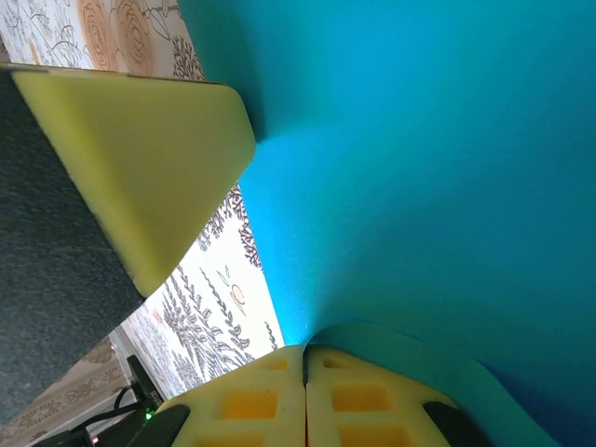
[request] The point at (461,401) from the point at (316,166), distance?
(A) 2 cm
(B) 8 cm
(C) 5 cm
(D) 3 cm
[reply] (C)
[request] Checking: how far is the point at (371,286) from my camera right now?
(A) 14 cm
(B) 7 cm
[reply] (B)
[request] How far away from the viewer does the sheet @ (429,158) sit?
(A) 5 cm
(B) 8 cm
(C) 3 cm
[reply] (A)
